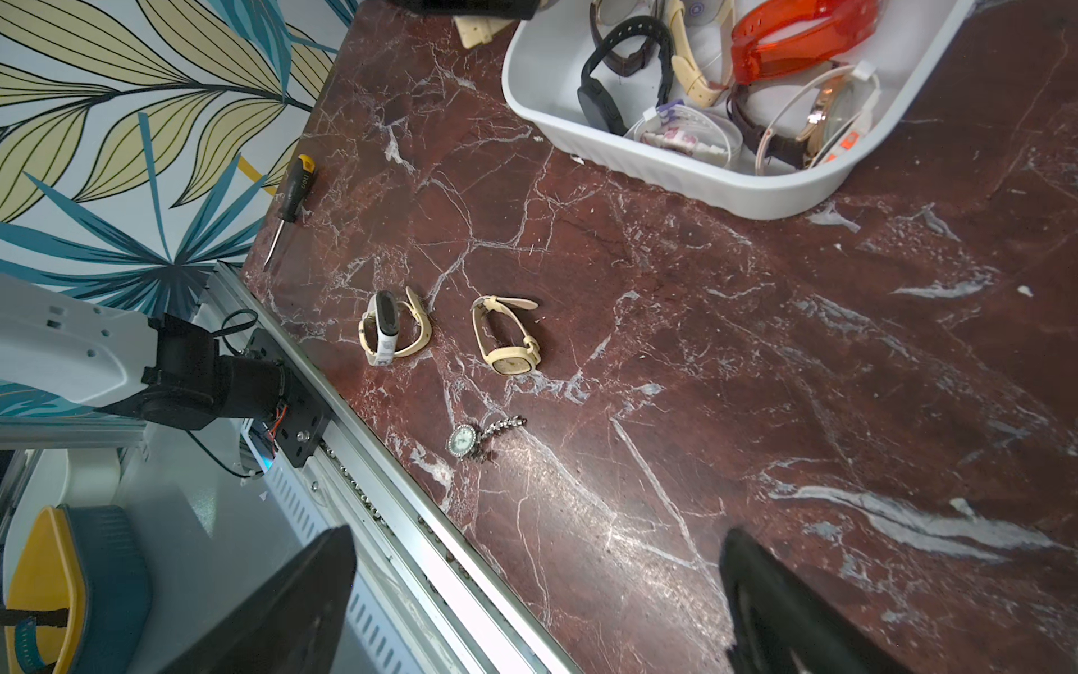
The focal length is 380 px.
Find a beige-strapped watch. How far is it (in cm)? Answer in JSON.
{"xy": [511, 361], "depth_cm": 28.6}
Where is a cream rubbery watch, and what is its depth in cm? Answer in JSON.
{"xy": [702, 90], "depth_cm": 25.4}
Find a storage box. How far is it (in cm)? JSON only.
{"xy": [552, 48], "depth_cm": 30.8}
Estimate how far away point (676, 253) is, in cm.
26.5
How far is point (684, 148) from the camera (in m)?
0.244
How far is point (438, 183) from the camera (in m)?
0.397
